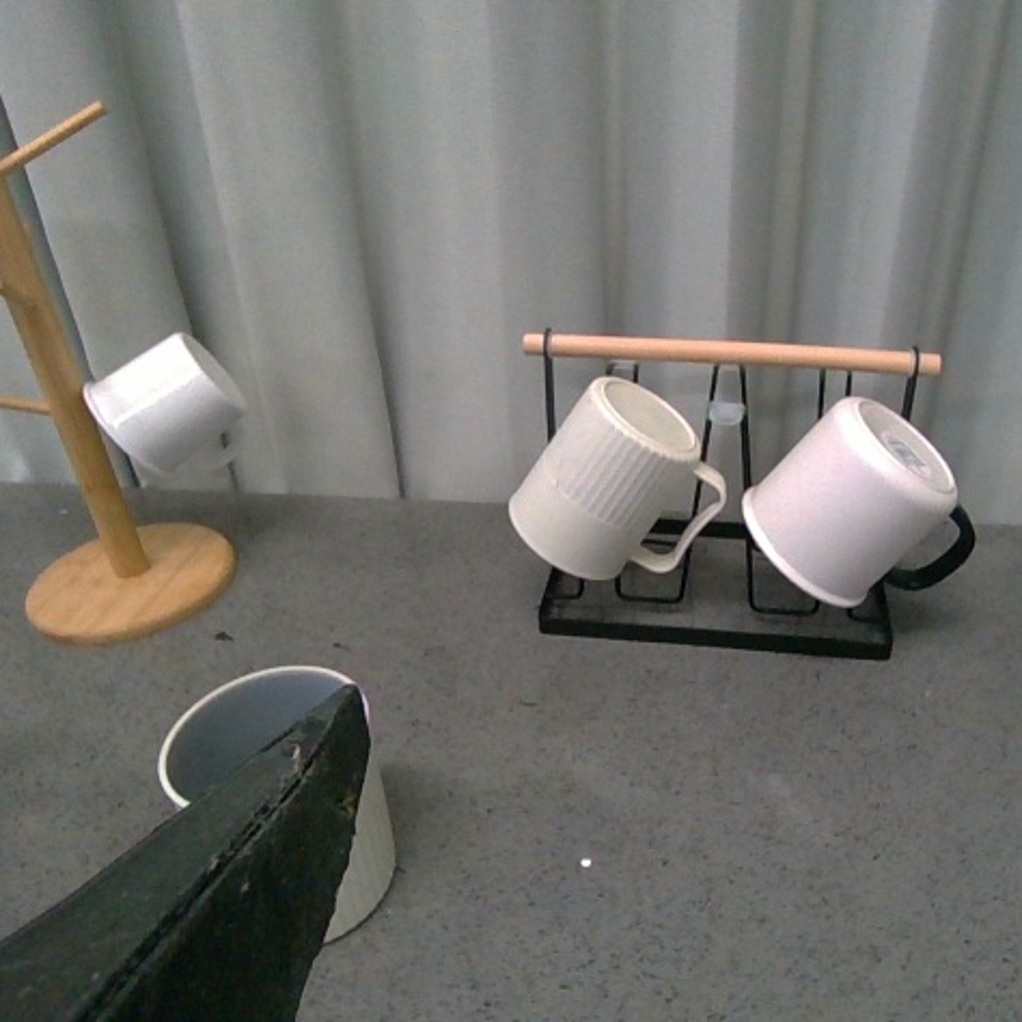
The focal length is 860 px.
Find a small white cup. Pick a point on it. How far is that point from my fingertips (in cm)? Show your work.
Where the fingertips would meet: pixel (700, 708), depth ~ 10.0 cm
Small white cup: pixel (164, 406), depth ~ 52.7 cm
Ahead = object depth - fingertip depth = 52.7 - 10.0 = 42.7 cm
Right of the fingertips ~ -29.7 cm
Down from the fingertips ~ -9.0 cm
Distance = sqrt(ahead**2 + right**2 + down**2) = sqrt(42.7**2 + (-29.7)**2 + (-9.0)**2) = 52.8 cm
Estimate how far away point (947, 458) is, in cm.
69.4
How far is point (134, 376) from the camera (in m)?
0.527
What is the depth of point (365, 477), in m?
0.706
